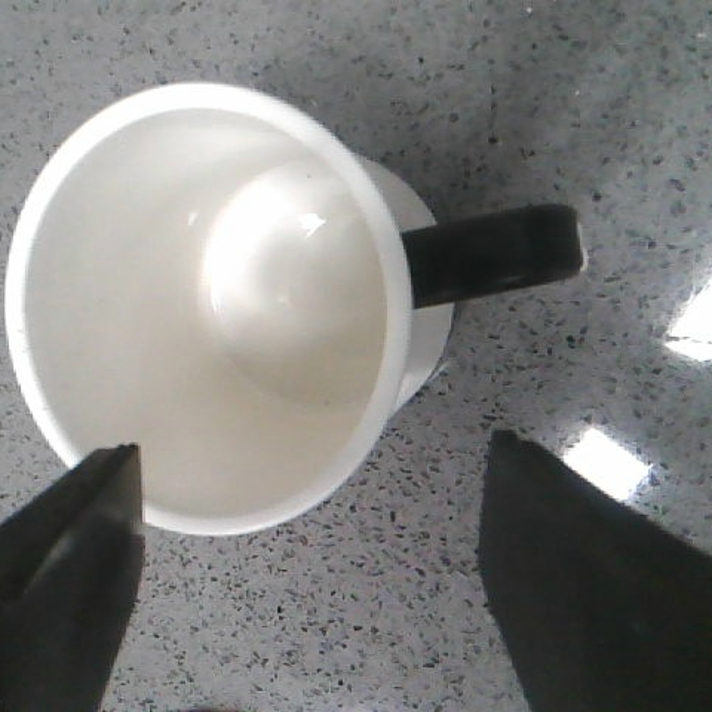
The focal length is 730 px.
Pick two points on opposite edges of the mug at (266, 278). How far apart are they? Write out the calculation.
Physical span ≈ 8.7 cm
Edges: (112, 106), (389, 415)
Span in the image = sqrt((389 - 112)^2 + (415 - 106)^2) = 415 px
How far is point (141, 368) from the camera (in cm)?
20.1
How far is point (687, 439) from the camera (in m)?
0.199
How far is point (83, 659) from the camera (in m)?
0.090
